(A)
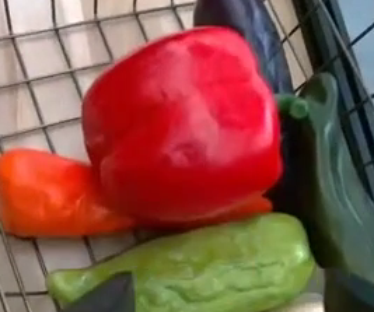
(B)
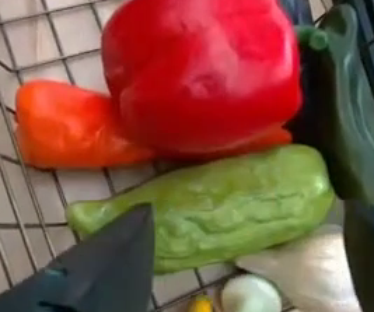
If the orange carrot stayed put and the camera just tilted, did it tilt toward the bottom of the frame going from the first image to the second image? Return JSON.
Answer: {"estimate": "yes"}
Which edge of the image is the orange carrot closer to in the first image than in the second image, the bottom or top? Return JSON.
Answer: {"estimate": "bottom"}
